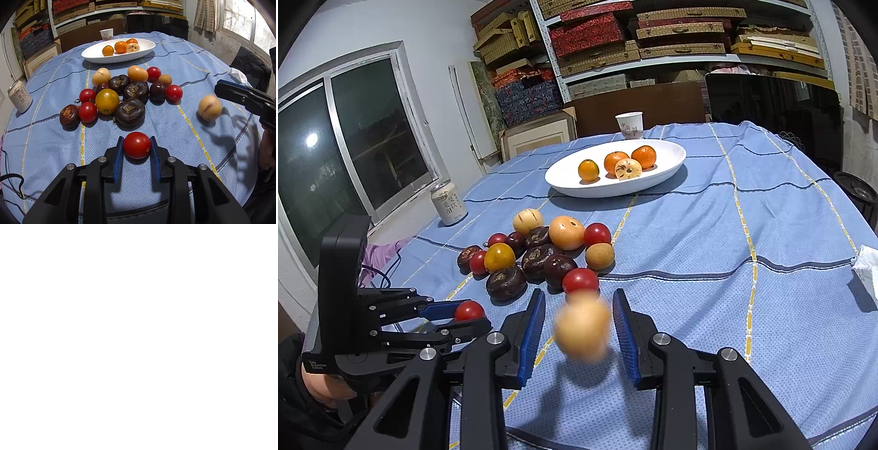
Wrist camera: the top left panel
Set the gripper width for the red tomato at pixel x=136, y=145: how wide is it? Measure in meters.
0.029 meters

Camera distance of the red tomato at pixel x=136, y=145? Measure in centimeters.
10.0 centimeters

